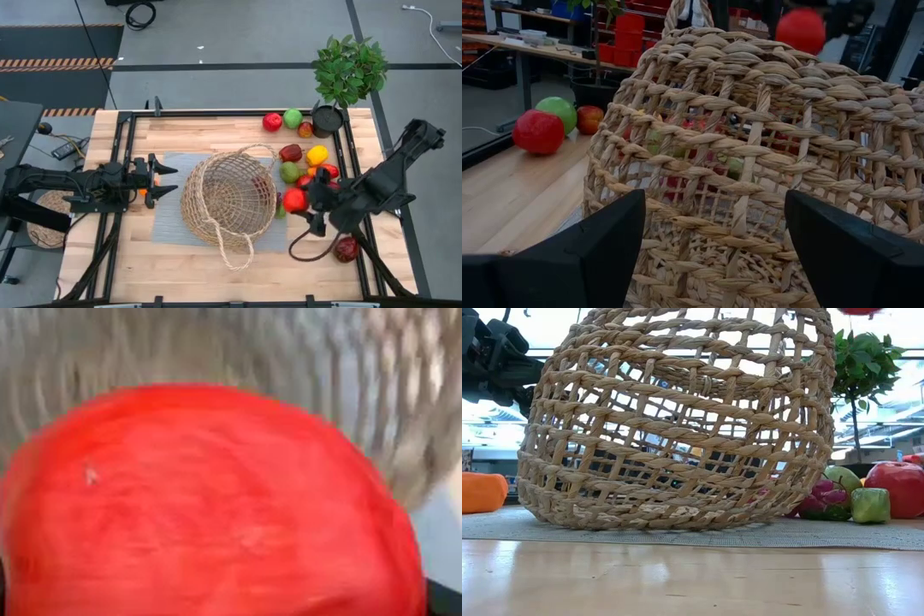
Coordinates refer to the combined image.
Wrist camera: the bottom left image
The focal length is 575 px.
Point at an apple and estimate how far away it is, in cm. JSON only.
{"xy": [209, 593], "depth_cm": 7.0}
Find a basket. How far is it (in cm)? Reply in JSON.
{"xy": [170, 319], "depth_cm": 47.4}
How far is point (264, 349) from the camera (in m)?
0.461
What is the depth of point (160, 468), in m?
0.080
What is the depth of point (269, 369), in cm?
45.5
